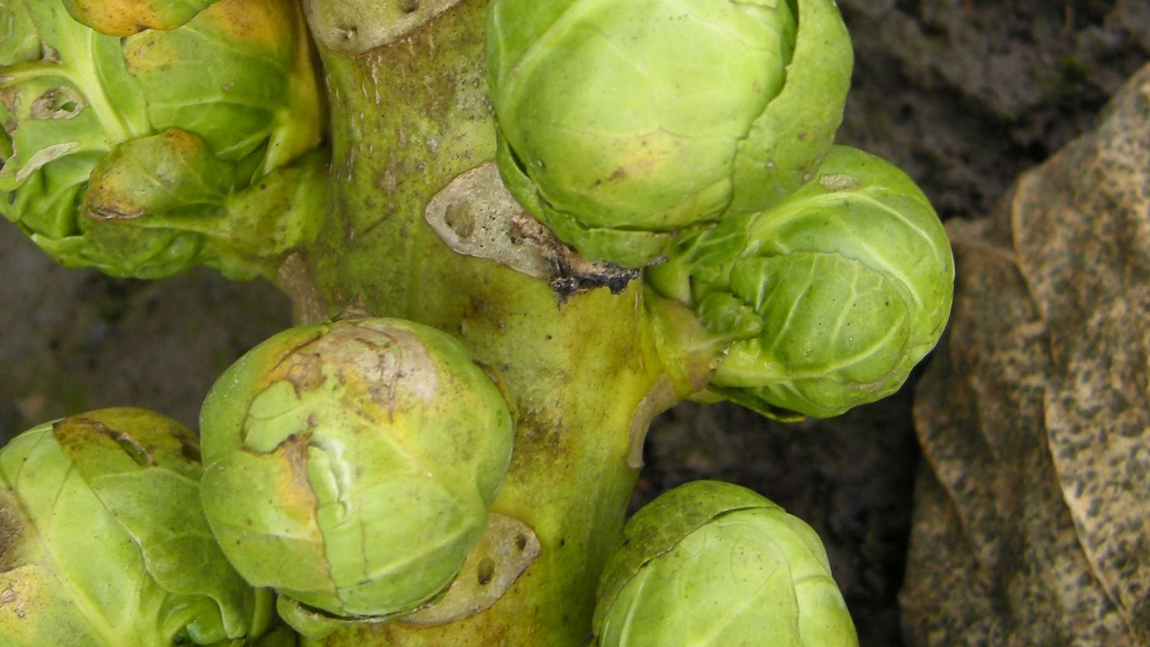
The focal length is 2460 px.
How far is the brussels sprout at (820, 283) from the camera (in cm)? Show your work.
Endpoints: (706, 381), (944, 230)
Physical span ≈ 3.6 cm
Span in the image = √((944 − 706)² + (381 − 230)²) = 282 px
Distance from the camera = focal length × physical span / span in the image = 2460 × 3.6 / 282 = 31.4 cm
